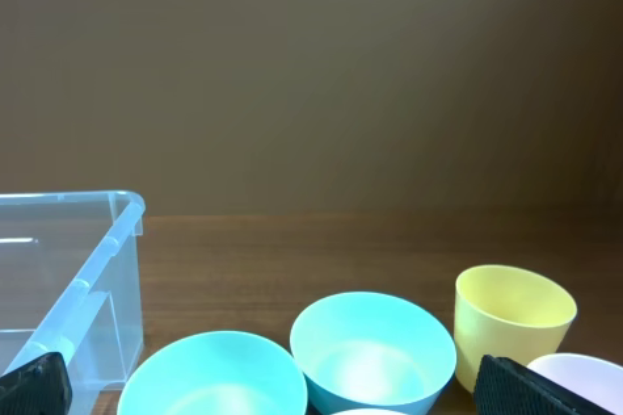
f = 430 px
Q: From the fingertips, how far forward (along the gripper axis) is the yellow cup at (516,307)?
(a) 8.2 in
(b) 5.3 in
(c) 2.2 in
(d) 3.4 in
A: (a) 8.2 in
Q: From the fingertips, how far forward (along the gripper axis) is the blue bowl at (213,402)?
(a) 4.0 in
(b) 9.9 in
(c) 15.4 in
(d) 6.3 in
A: (d) 6.3 in
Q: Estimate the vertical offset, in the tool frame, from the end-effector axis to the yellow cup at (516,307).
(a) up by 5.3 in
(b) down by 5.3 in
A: (b) down by 5.3 in
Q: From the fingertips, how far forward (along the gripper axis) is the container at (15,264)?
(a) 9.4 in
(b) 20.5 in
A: (a) 9.4 in
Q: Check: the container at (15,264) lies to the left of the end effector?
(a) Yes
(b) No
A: (a) Yes
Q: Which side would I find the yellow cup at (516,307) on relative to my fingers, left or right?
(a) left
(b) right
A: (b) right
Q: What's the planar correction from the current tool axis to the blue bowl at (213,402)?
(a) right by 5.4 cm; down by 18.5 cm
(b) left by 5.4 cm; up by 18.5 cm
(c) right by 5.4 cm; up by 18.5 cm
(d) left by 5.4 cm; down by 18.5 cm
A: (d) left by 5.4 cm; down by 18.5 cm
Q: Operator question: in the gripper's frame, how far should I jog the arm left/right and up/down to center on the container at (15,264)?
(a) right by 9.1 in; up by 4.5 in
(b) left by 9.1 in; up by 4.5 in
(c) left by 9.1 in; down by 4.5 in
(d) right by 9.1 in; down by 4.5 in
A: (c) left by 9.1 in; down by 4.5 in
